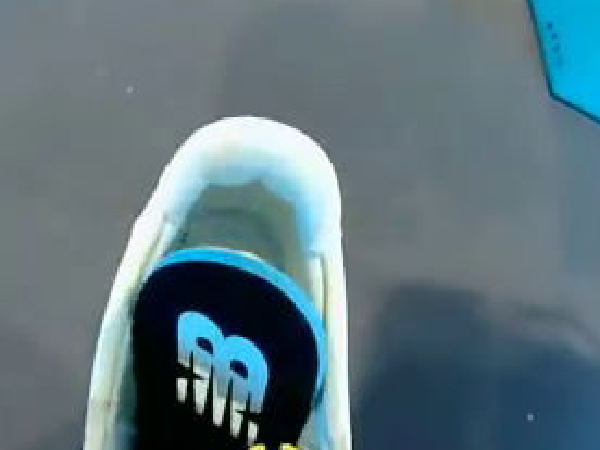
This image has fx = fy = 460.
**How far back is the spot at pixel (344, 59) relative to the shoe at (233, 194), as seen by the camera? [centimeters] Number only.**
15.1

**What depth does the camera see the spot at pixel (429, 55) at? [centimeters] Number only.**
29.3

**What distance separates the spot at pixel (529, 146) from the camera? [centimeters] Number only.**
29.6

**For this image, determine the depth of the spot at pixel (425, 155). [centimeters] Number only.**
26.7

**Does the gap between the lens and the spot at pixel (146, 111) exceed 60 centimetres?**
No

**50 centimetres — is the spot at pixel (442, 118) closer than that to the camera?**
Yes

